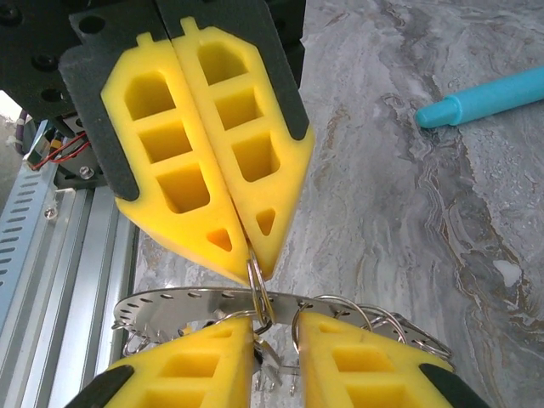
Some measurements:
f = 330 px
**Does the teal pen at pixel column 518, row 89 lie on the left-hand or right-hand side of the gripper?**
Right

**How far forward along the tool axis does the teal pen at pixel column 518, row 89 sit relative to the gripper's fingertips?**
Approximately 27.4 cm

